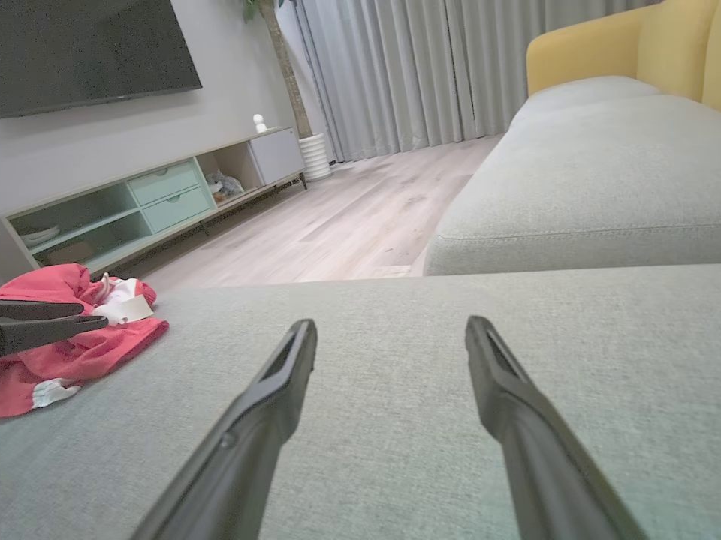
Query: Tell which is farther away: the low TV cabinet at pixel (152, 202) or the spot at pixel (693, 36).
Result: The low TV cabinet at pixel (152, 202).
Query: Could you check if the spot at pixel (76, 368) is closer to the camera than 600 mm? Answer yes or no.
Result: Yes.
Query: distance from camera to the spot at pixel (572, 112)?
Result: 107.4 cm.
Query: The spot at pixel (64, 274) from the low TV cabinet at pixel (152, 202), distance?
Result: 183.4 cm.
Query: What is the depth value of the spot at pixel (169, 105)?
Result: 249.4 cm.
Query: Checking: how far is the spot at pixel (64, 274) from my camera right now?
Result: 41.8 cm.
